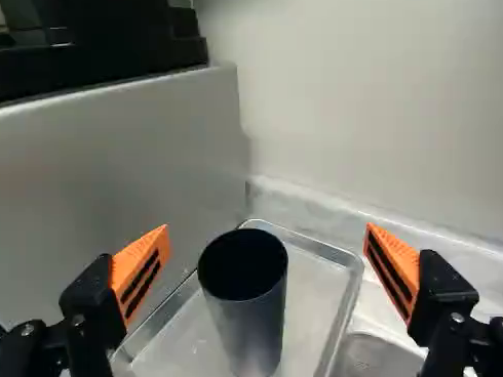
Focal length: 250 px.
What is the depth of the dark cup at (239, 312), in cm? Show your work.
True span ≈ 17.4 cm
Edges: (235, 374), (245, 228)
Span in the image = √((245 − 235)² + (374 − 228)²) = 146 px
Depth = focal length × true span ÷ span in the image = 250 × 17.4 ÷ 146 = 29.8 cm
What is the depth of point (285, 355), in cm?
31.2
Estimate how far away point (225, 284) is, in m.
0.281
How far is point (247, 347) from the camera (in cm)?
24.2
